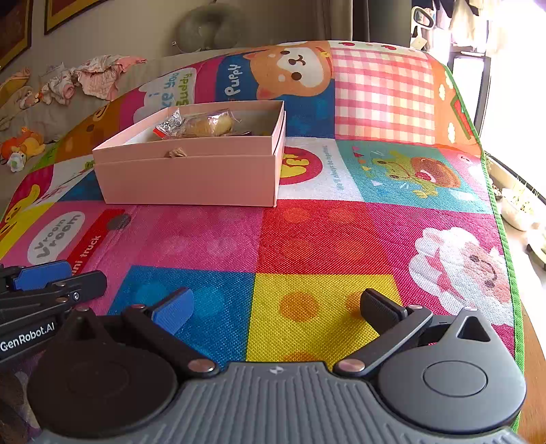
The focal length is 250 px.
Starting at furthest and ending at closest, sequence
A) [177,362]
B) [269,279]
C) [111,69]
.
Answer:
[111,69]
[269,279]
[177,362]

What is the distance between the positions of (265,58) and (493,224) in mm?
432

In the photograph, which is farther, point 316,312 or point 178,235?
point 178,235

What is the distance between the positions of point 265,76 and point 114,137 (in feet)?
0.859

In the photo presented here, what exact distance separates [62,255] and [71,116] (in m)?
1.322

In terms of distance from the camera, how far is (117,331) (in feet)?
0.249

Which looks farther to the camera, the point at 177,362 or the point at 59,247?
the point at 59,247

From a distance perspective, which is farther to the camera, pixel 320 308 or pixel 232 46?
pixel 232 46

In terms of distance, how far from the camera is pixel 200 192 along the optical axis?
0.231 m

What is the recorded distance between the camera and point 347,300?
0.155 metres

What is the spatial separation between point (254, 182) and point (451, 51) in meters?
3.212

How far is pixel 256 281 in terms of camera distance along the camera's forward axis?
0.168m

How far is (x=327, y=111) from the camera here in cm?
37.4

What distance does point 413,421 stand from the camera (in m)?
0.034

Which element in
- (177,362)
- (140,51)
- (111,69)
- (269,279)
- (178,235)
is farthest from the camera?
(140,51)

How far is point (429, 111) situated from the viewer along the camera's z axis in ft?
1.195

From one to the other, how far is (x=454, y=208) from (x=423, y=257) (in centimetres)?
11.6

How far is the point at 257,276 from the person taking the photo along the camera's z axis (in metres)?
0.172

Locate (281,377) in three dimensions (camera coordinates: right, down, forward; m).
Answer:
(0.001, 0.035, 0.053)

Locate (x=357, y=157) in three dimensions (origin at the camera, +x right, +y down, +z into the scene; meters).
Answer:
(0.115, -0.102, 0.339)

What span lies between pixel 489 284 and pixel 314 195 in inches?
7.53

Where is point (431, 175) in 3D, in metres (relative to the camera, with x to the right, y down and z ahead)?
(0.222, -0.078, 0.309)

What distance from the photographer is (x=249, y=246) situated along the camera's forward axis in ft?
0.642
